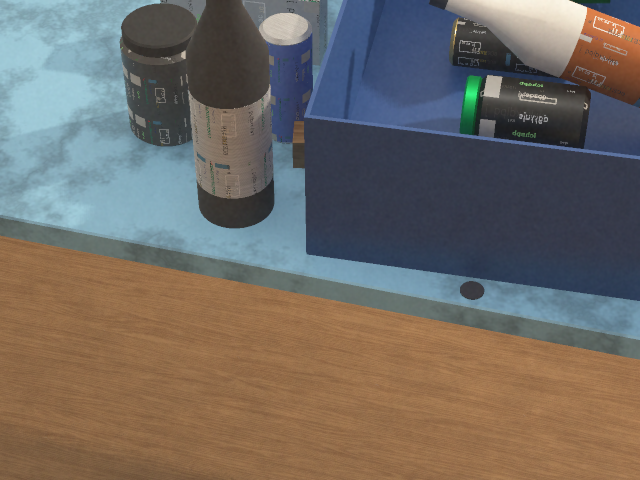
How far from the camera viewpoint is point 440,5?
1445 millimetres

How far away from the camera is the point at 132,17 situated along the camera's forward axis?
1.43m

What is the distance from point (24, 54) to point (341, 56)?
1.357 ft

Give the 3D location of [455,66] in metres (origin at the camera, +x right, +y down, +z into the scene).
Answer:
(0.150, -0.192, 1.578)

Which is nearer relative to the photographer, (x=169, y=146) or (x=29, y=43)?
(x=169, y=146)

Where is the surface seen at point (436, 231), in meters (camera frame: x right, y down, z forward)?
(0.108, -0.008, 1.315)

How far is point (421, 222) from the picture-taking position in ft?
4.30

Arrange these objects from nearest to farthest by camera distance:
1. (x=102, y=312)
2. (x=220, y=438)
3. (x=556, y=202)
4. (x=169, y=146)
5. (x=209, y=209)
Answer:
(x=556, y=202) → (x=209, y=209) → (x=169, y=146) → (x=220, y=438) → (x=102, y=312)

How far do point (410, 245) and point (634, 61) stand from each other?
0.30 meters

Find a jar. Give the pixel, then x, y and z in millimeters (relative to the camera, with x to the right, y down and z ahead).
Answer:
(157, 72), at (-161, -166, 1412)

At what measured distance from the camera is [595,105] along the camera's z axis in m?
1.53

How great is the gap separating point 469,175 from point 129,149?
40.2 centimetres

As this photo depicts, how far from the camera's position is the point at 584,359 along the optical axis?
8.280 feet

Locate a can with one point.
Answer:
(288,71)

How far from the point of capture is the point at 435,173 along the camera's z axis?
1.27 meters

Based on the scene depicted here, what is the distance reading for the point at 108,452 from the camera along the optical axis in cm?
238.2

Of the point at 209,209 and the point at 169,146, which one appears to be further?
the point at 169,146

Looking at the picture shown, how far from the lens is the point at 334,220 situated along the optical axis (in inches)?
52.43

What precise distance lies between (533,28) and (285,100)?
0.26m
